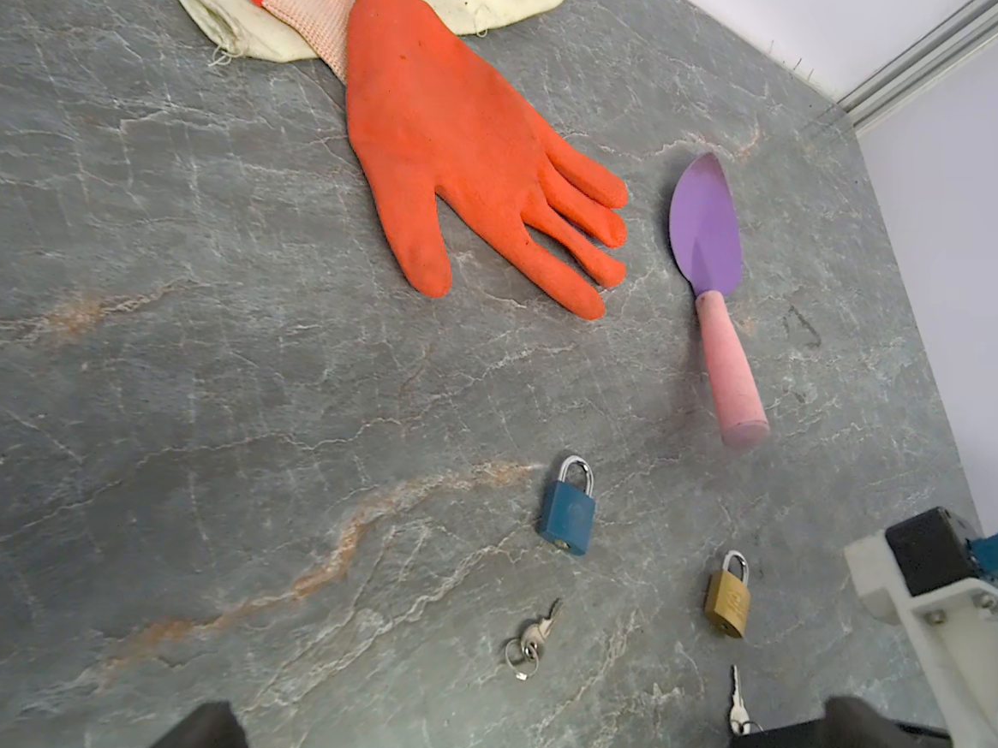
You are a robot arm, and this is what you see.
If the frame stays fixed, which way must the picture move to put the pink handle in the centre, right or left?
left

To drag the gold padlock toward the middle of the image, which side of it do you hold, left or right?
left

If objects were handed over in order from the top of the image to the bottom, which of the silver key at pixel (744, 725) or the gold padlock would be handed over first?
the gold padlock

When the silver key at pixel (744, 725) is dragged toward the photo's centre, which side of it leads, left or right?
left

